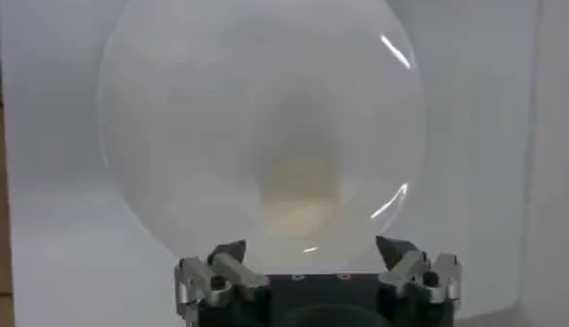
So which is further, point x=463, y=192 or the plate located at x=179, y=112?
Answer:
point x=463, y=192
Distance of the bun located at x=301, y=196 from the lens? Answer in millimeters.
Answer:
322
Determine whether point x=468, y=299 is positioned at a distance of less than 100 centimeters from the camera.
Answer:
Yes
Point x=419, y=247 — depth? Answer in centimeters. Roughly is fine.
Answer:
37
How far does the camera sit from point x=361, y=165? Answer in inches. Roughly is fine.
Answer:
13
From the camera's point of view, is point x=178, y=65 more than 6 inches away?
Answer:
Yes
